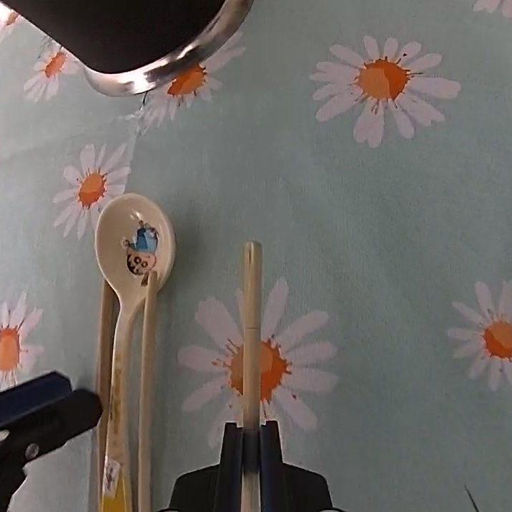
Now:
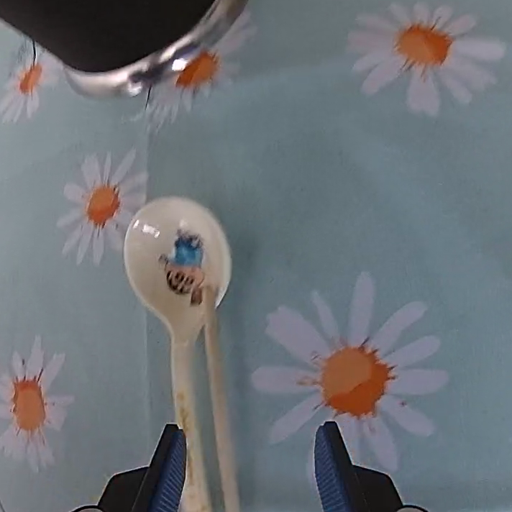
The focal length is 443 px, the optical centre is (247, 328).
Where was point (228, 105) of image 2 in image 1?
[204, 117]
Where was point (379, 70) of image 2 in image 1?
[335, 100]
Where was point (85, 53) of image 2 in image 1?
[96, 55]
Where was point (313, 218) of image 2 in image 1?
[250, 226]
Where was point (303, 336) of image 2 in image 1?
[223, 325]
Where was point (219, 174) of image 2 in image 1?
[185, 177]
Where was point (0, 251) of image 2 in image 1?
[6, 214]
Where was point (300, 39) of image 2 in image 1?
[277, 63]
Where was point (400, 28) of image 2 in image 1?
[366, 61]
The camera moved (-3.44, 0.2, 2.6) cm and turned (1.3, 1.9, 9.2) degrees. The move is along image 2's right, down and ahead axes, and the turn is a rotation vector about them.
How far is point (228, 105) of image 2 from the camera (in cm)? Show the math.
Match in image 1: (204, 117)
Lens distortion: too large to triangulate
Depth ≈ 16.9 cm
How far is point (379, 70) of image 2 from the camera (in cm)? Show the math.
Match in image 1: (335, 100)
Lens distortion: too large to triangulate
Depth ≈ 14.5 cm
